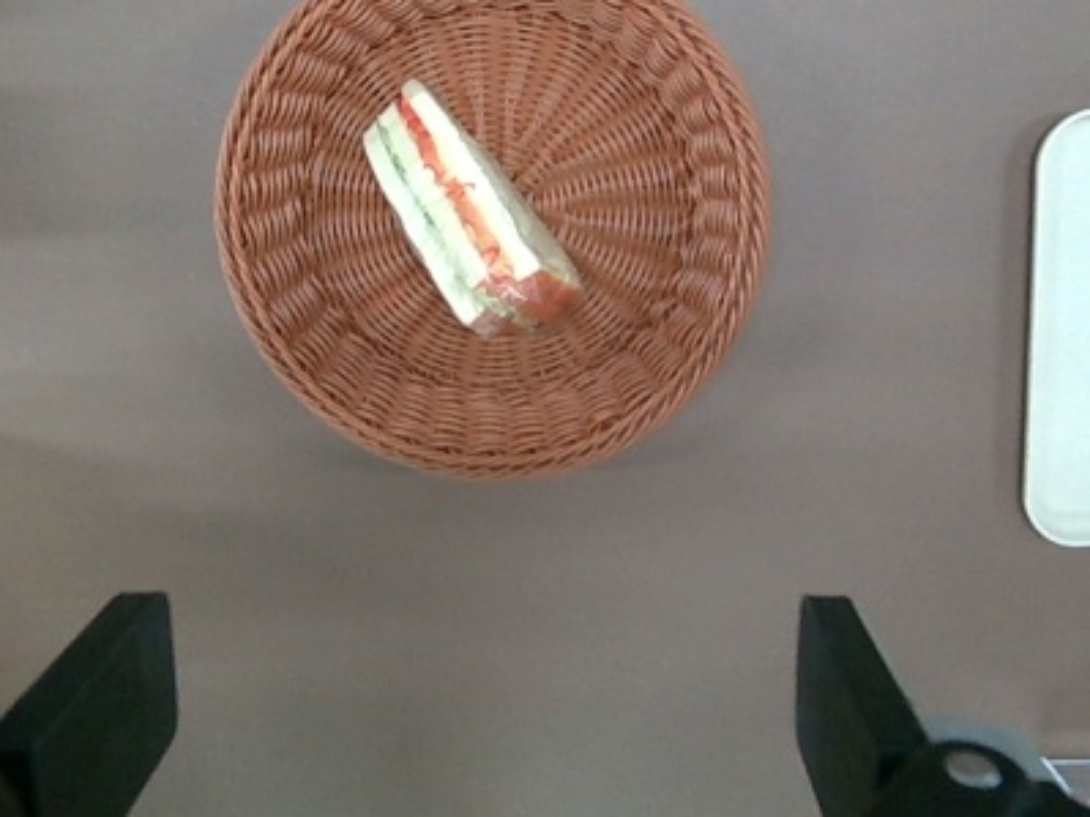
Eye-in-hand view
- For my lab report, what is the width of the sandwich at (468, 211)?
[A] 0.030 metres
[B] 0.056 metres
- B
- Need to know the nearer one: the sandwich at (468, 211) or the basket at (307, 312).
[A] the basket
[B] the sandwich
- B
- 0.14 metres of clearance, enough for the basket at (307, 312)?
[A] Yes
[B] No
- B
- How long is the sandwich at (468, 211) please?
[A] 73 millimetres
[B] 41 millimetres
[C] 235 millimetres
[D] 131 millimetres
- D
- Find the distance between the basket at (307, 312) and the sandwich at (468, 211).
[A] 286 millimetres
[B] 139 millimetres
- B
